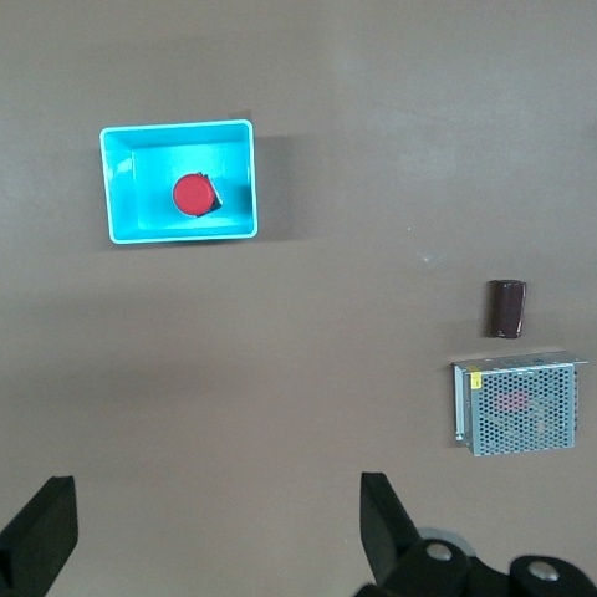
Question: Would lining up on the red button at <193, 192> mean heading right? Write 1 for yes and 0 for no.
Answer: 0

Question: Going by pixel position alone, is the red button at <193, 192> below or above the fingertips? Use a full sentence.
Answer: The red button at <193, 192> appears above the fingertips in the picture.

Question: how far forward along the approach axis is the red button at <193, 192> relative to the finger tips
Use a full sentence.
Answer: The approach-axis offset between the TCP and the red button at <193, 192> is 0.294 metres.

